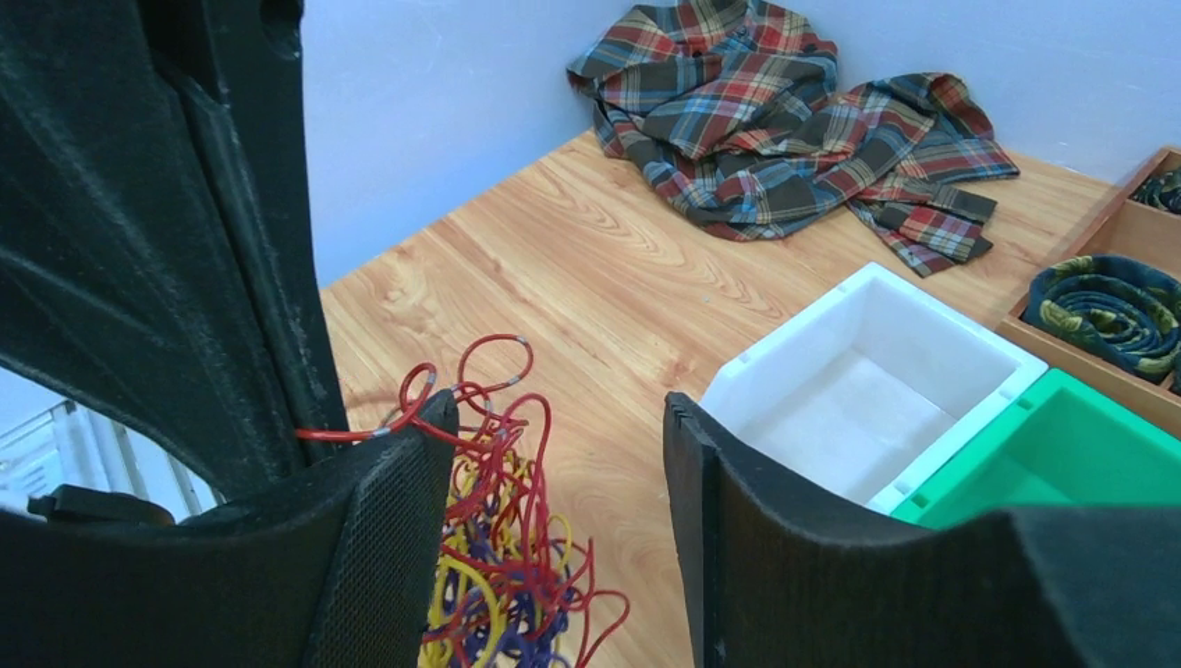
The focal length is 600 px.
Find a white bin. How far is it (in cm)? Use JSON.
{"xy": [866, 388], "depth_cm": 43.1}
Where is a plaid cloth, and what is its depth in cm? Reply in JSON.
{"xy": [761, 149], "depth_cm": 58.9}
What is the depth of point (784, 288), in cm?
50.7
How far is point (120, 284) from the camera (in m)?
0.09
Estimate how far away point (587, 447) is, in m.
0.43
